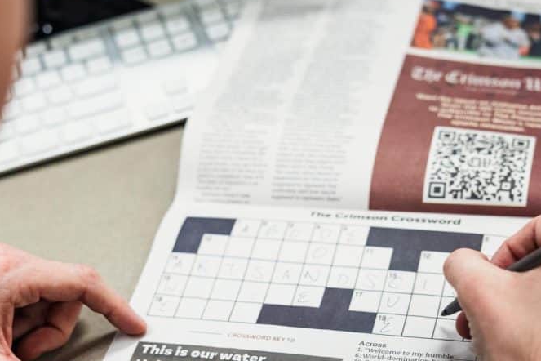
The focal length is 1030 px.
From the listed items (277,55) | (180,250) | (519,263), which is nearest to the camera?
(519,263)

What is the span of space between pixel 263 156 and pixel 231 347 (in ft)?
0.69

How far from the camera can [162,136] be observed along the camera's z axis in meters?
0.99

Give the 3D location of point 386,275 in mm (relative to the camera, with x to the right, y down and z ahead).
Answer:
(88, 72, 784)

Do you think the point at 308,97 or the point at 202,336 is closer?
the point at 202,336

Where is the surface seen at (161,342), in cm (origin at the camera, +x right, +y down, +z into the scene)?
(-8, 12, 76)

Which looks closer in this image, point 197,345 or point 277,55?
point 197,345

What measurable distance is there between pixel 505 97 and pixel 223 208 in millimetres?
276

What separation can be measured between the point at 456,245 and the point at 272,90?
0.86 ft

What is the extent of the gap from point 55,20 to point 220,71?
0.76 feet

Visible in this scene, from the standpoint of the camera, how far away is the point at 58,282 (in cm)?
76

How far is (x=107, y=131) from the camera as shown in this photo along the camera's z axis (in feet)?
3.23

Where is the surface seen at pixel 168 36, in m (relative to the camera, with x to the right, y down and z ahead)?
(-0.11, -0.15, 1.08)

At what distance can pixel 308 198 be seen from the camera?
864mm

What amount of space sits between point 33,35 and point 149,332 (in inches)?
18.1

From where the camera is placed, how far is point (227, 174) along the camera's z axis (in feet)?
2.92

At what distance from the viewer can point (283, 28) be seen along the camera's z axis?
3.48ft

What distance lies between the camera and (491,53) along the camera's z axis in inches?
39.3

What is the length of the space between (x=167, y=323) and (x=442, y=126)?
31cm

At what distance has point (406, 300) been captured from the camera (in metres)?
0.76

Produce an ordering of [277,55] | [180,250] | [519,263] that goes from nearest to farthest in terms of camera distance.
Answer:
[519,263] < [180,250] < [277,55]

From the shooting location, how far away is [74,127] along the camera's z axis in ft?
3.25
